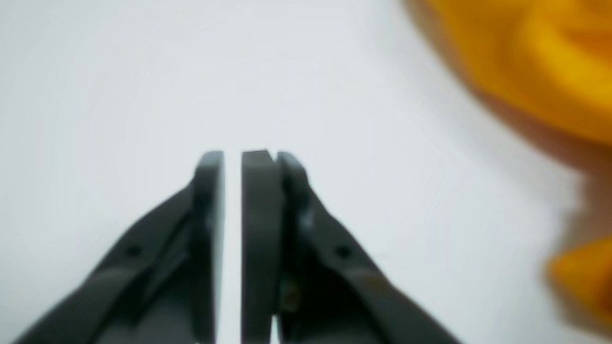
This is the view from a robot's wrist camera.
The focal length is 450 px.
camera to the surface at (338,252) distance pls
Answer:
8.9 centimetres
Is the surface at (603,297) farther from the camera than the surface at (391,166)? True or false?
Answer:
false
Let me know the depth of the surface at (493,124).
Answer:
26.0 centimetres
Distance, the surface at (164,129) to the surface at (391,166)?
Answer:
14.2 centimetres
What's the z-distance of the surface at (164,129) from the camera?
Answer:
28.4 centimetres
